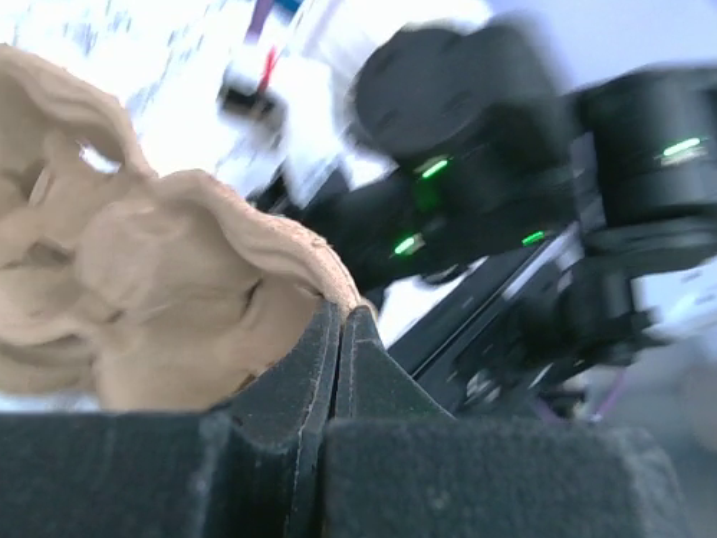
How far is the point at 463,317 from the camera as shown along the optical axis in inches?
20.64

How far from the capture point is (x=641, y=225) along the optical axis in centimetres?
22.2

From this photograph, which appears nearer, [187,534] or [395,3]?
[187,534]

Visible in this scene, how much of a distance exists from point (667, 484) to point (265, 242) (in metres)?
0.130

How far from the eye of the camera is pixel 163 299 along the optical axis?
0.200m

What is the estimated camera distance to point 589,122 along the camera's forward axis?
234 millimetres

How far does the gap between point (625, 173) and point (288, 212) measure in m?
0.151

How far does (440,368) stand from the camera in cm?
49.3

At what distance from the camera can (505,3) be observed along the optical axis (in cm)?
69.1

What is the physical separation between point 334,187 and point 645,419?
1.671 ft

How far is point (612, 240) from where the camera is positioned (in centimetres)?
22.7

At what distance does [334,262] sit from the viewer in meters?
0.147

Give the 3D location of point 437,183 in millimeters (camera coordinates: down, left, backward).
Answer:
(-32, -30, -212)

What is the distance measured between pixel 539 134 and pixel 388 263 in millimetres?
108

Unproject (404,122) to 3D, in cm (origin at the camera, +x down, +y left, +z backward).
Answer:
(-5.2, -1.6, -19.9)

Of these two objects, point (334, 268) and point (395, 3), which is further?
point (395, 3)

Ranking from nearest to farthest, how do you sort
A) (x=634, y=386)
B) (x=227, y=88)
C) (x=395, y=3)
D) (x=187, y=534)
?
(x=187, y=534) < (x=227, y=88) < (x=395, y=3) < (x=634, y=386)
